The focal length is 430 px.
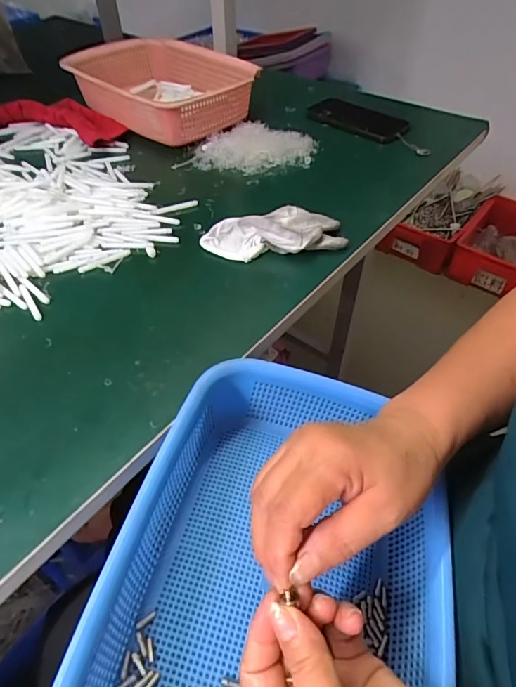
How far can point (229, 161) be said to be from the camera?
0.593 m

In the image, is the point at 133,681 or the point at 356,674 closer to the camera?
the point at 356,674

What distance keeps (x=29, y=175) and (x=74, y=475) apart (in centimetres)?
46.9

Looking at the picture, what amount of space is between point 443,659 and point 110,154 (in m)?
0.675

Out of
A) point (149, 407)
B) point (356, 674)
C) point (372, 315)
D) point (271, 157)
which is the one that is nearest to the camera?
point (356, 674)

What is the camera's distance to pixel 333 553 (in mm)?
231

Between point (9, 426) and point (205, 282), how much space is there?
0.227 meters

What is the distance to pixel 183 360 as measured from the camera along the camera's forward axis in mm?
380

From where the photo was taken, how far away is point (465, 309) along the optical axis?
1393mm

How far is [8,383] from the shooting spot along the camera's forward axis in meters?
0.364

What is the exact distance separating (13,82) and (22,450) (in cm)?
86.2

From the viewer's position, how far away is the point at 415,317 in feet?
4.473

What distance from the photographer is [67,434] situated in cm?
33.4

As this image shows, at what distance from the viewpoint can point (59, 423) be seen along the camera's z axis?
0.340m

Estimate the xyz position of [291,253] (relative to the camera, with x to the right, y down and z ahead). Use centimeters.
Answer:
(3.6, -9.8, 46.8)

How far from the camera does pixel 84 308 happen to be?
0.426 m

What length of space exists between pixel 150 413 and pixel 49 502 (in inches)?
3.61

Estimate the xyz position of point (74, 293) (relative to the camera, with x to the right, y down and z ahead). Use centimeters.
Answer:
(-18.9, -5.2, 44.0)

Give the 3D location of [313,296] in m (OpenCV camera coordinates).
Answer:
(0.056, -0.048, 0.433)

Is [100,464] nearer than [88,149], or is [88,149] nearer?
[100,464]

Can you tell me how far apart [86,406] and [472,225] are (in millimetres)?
1489

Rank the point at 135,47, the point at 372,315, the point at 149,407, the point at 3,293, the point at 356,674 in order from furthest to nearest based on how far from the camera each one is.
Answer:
the point at 372,315
the point at 135,47
the point at 3,293
the point at 149,407
the point at 356,674

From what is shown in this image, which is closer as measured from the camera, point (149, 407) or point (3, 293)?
point (149, 407)
